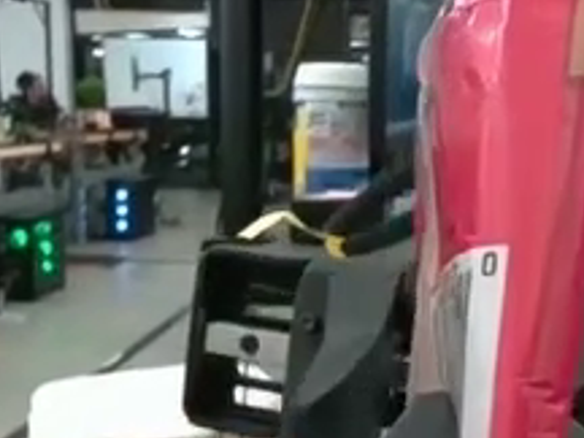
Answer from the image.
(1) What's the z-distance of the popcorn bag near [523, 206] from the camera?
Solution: The estimated depth of the popcorn bag near [523, 206] from the camera is 8.2 cm.
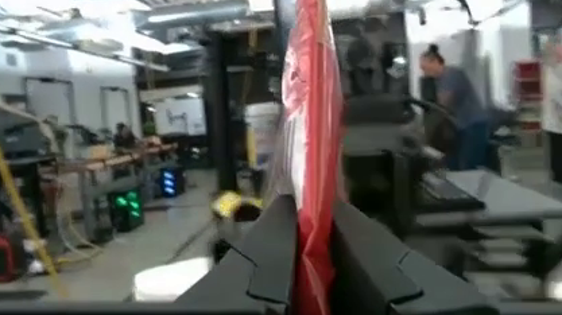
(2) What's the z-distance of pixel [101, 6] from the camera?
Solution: The estimated depth of pixel [101, 6] from the camera is 514.4 cm.
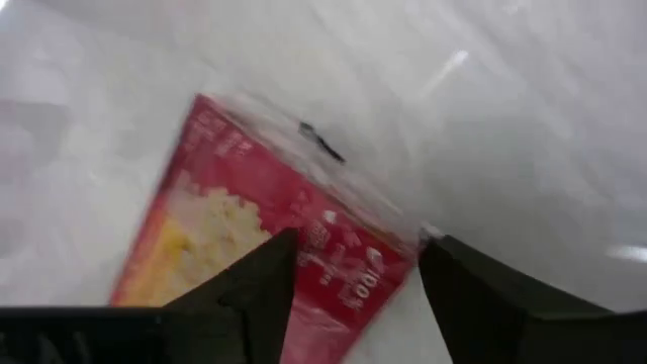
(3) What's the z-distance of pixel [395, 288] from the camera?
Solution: The estimated depth of pixel [395, 288] from the camera is 10.0 cm.
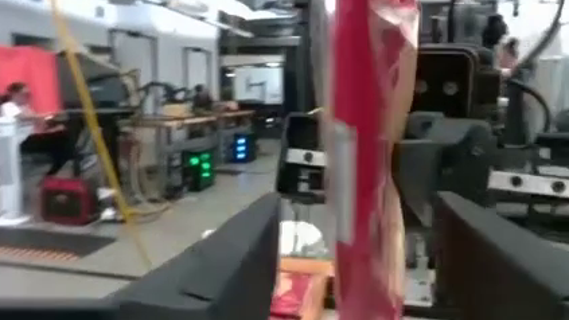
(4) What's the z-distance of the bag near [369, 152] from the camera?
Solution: The estimated depth of the bag near [369, 152] from the camera is 9.8 cm.
